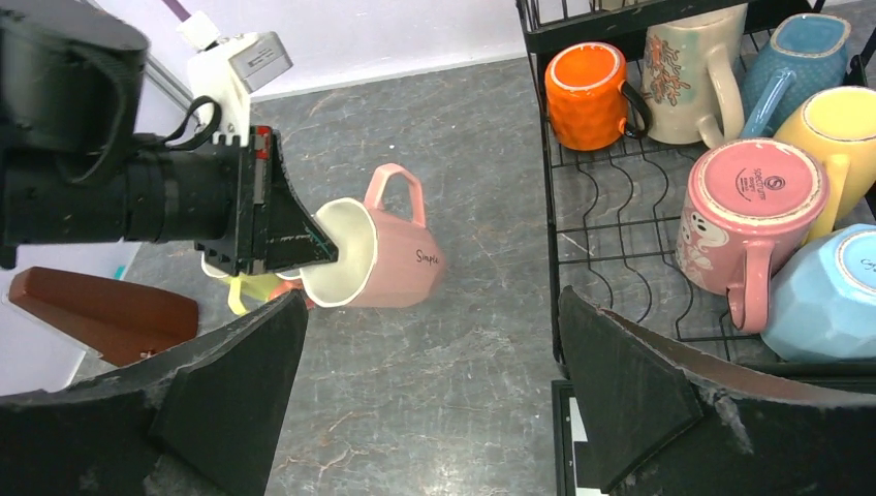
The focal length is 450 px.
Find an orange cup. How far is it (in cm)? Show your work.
Location: (588, 90)
Endpoints: (547, 108), (629, 85)
Apparent size = sqrt((629 - 547)^2 + (108 - 85)^2) = 85 px
Physical size ≈ 8.5 cm
Depth = focal length * physical size / apparent size = 450 * 8.5 / 85 = 45.0 cm
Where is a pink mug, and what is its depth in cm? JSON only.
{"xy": [384, 274], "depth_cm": 32.9}
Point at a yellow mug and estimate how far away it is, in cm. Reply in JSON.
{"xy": [828, 128], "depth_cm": 33.3}
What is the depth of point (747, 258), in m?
0.32
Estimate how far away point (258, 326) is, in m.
0.11
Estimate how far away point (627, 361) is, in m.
0.10
